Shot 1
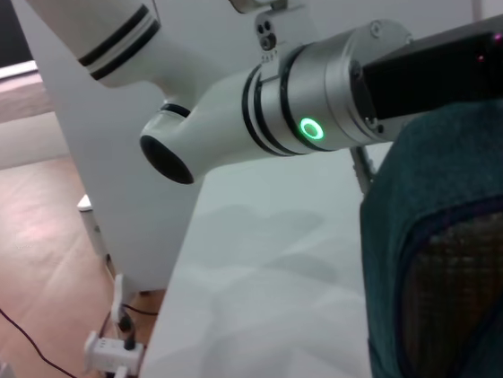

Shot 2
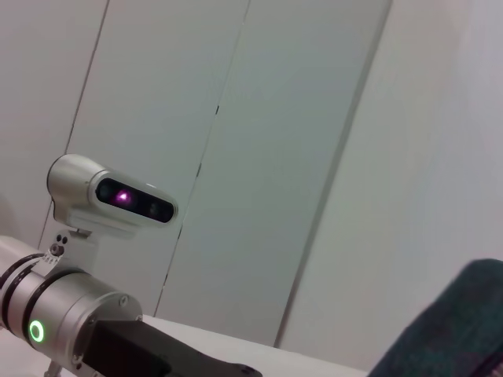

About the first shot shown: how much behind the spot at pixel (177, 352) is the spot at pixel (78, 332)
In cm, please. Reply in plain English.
That's about 128.0 cm.
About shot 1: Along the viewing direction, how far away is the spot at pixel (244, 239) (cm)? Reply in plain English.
Looks like 51.8 cm.
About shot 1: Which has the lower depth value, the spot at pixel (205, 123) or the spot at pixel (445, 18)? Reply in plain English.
the spot at pixel (205, 123)
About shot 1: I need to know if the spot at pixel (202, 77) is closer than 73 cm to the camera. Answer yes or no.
yes
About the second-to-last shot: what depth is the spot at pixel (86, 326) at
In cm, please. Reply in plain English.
About 169.1 cm.
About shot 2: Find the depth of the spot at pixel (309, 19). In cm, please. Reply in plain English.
127.6 cm, roughly.
